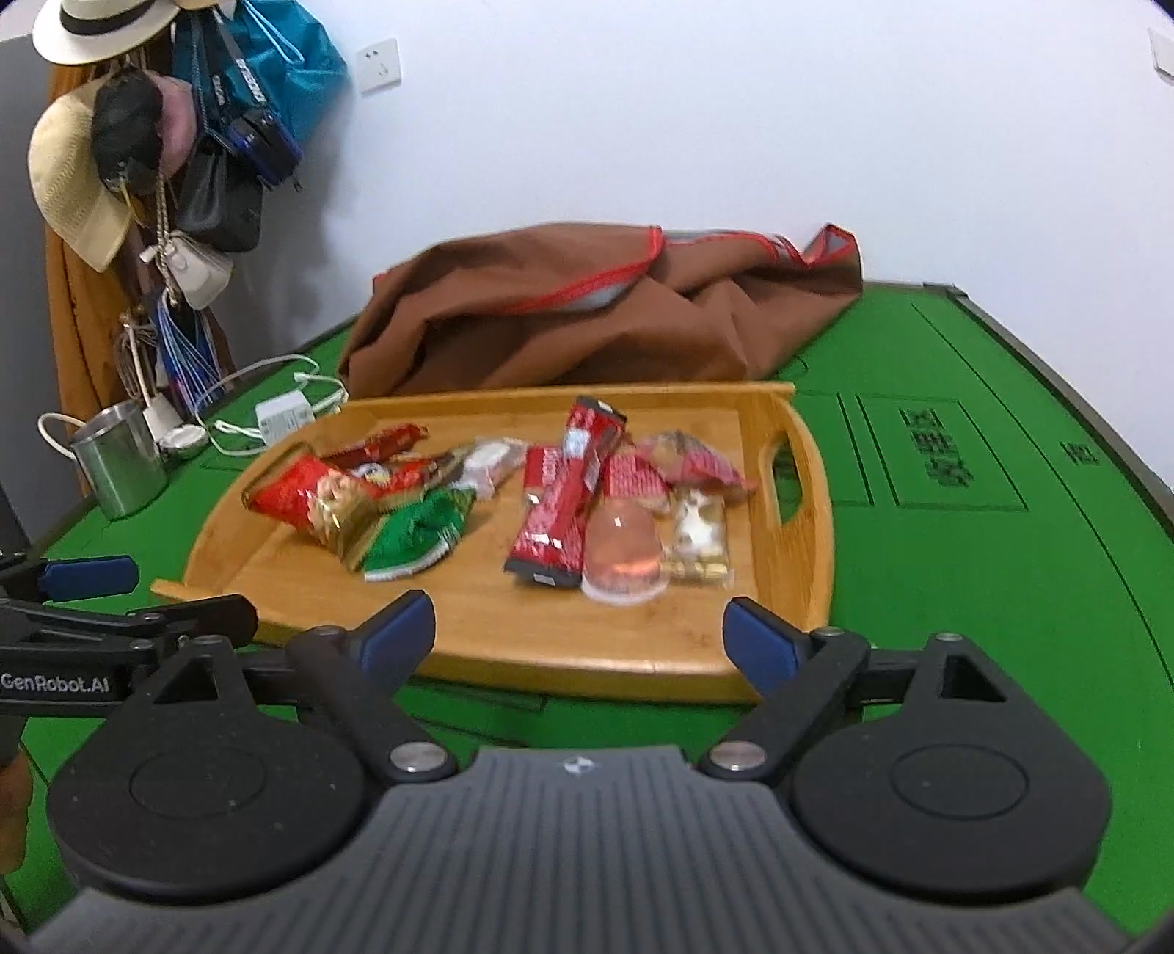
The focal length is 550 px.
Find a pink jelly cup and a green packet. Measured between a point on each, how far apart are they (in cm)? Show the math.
Pink jelly cup: pixel (624, 552), depth ≈ 23.9 cm
Green packet: pixel (412, 533), depth ≈ 27.1 cm
Offset across the image ≈ 10.6 cm
Depth offset = 27.1 - 23.9 = 3.2 cm
Total distance = √(offset across the image² + depth offset²) = √(10.6² + 3.2²) = 11.1 cm
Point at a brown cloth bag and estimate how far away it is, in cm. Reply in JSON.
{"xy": [603, 315], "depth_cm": 39.5}
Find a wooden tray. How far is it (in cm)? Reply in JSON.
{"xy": [514, 647], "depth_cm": 20.2}
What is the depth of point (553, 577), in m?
0.251
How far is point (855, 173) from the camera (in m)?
0.645
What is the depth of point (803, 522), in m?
0.232
